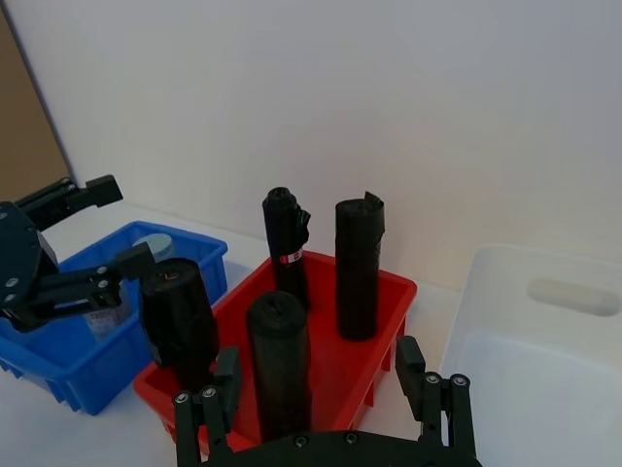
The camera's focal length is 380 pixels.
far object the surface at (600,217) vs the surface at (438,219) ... The surface at (438,219)
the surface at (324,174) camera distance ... 0.52 metres
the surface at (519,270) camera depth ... 0.39 metres
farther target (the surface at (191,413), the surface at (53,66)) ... The surface at (53,66)
